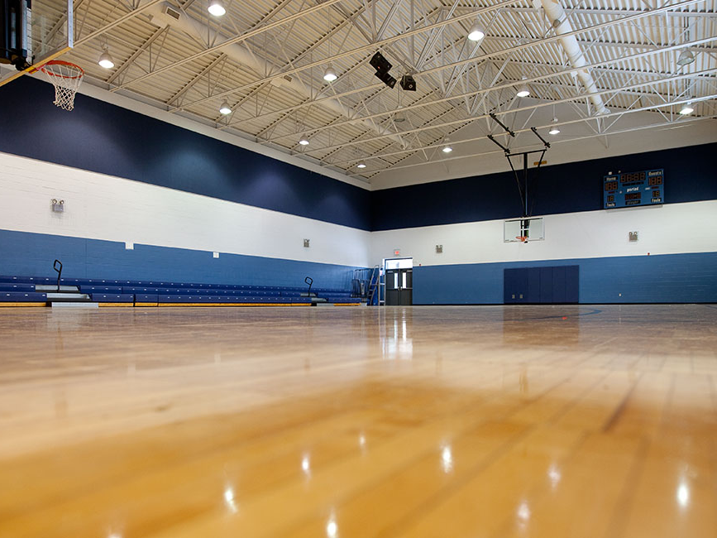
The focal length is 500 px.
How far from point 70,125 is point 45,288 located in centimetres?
327

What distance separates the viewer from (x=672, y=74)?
1034 cm

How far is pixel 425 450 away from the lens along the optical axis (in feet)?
0.88

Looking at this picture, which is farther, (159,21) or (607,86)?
(607,86)

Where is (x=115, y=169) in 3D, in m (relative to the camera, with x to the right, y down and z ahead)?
(-5.07, -2.07, 10.25)

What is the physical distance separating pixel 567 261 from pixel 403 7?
8684mm

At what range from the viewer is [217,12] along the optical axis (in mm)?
7504

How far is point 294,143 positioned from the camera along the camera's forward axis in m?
14.1

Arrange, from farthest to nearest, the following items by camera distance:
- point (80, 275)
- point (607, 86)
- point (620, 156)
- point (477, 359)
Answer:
1. point (620, 156)
2. point (607, 86)
3. point (80, 275)
4. point (477, 359)

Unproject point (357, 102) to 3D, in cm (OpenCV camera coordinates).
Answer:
(-3, -413, 1235)

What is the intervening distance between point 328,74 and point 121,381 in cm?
978

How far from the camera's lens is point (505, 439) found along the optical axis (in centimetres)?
29

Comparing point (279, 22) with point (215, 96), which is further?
point (215, 96)

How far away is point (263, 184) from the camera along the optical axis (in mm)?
13534

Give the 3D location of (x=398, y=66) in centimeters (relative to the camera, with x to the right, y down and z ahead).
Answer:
(89, -458, 1132)

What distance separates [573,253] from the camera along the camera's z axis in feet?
47.3

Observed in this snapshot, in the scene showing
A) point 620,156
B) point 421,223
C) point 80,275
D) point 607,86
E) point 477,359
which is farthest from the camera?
point 421,223

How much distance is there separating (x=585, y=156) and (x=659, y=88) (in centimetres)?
312

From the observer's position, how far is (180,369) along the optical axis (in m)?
0.60

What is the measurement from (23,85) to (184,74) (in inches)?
115

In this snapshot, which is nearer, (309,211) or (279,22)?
(279,22)

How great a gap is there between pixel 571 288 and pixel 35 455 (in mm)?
15419

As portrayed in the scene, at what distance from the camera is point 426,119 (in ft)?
46.1
